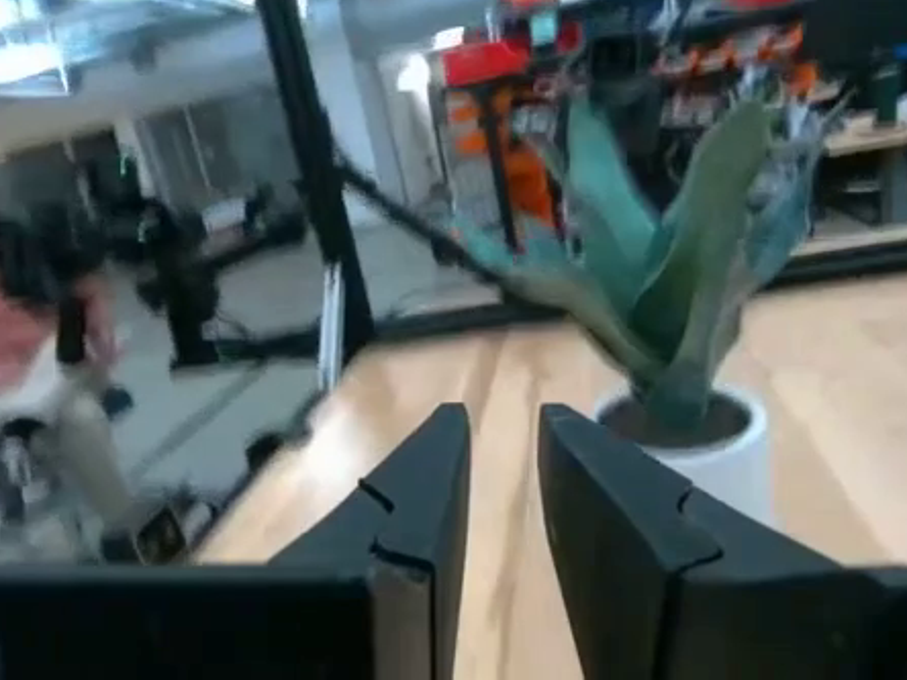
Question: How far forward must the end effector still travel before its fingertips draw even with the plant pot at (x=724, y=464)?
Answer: Approx. 17.8 cm

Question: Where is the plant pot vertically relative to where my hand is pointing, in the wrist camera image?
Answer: 12.3 cm down

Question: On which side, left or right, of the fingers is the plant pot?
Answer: Right

